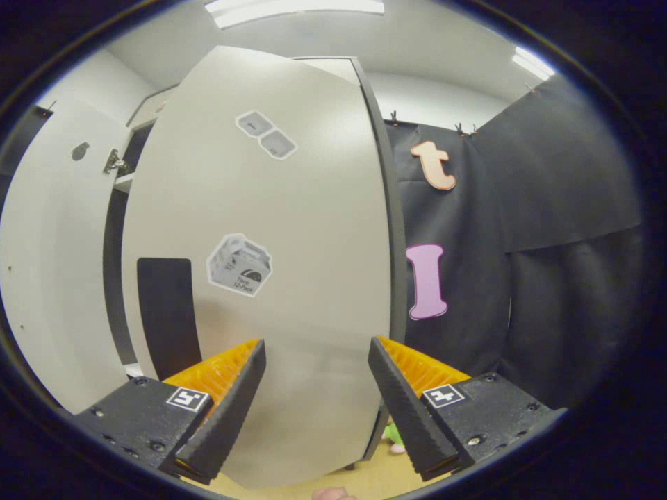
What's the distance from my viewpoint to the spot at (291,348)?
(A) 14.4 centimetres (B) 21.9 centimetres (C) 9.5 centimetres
B
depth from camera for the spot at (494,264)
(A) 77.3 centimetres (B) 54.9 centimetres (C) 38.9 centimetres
A
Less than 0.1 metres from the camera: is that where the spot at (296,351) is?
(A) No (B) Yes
A
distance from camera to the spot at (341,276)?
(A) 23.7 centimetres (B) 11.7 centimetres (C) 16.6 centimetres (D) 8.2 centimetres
A
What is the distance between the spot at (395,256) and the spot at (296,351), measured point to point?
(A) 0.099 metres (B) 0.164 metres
B
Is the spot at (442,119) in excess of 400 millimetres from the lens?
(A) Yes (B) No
A
